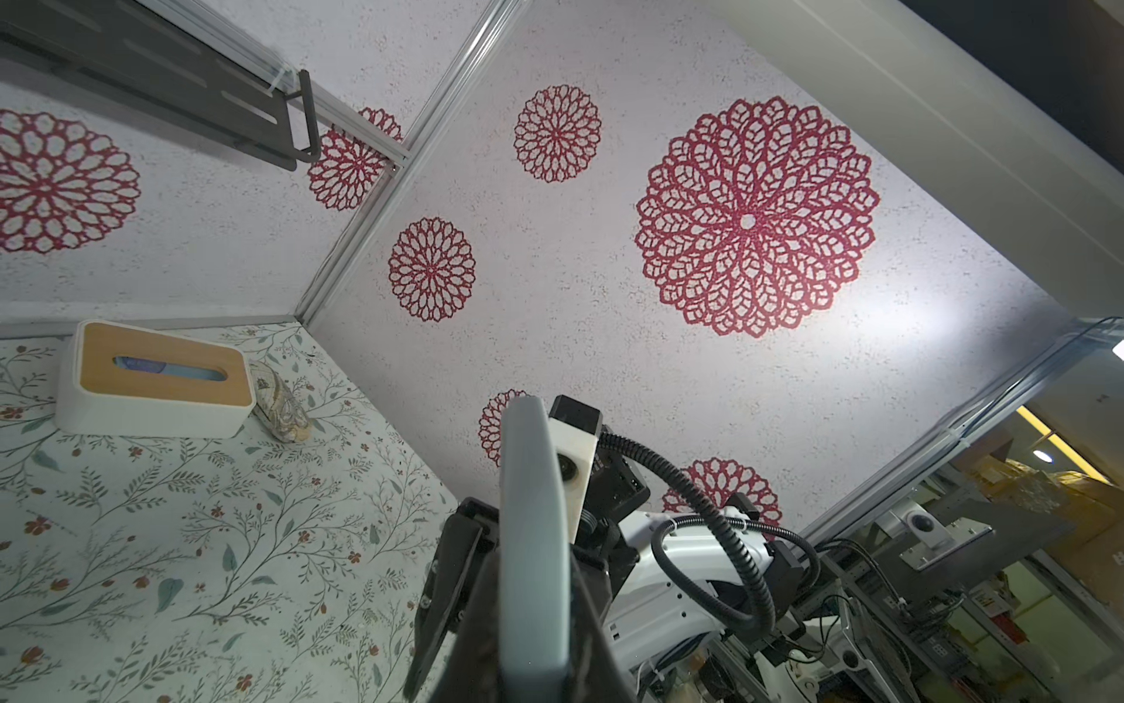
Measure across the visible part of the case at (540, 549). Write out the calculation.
Real size ~ 1.2 cm
Endpoints: (499, 549), (569, 549)
Size in pixels = 569 - 499 = 70 px
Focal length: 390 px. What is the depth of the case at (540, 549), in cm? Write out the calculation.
Distance = focal length * real size / size in pixels = 390 * 1.2 / 70 = 6.7 cm
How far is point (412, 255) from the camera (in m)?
0.871
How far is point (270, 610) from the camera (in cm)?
45.0
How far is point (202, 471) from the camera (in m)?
0.509
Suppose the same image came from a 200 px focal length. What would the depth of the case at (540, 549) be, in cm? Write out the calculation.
Distance = focal length * real size / size in pixels = 200 * 1.2 / 70 = 3.4 cm
